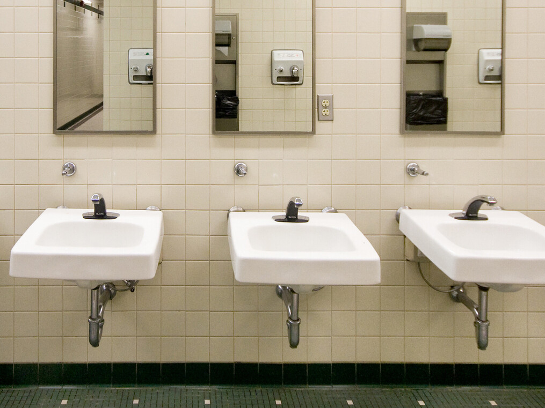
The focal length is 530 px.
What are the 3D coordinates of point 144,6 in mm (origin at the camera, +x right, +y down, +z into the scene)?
(-471, -729, 1899)

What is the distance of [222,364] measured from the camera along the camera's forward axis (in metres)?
2.07

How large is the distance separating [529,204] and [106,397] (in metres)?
1.76

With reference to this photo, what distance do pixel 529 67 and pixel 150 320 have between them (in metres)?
1.72

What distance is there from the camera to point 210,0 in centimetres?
193

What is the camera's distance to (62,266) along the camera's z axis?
1398 mm

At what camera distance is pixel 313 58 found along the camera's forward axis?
197 cm

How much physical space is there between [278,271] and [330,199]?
0.66m

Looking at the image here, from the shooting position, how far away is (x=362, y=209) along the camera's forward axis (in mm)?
2080

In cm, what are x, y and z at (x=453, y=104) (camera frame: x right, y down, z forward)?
(66, -37, 207)

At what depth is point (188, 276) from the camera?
203 cm

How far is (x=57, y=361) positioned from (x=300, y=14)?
1613mm

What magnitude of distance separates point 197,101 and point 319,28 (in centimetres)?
53

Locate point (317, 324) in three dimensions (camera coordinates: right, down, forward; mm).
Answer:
(169, 470, 2109)

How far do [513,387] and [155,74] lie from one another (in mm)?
1842

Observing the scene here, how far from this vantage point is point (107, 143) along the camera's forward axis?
1.92 meters

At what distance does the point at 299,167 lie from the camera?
202 centimetres

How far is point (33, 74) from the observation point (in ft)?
6.12
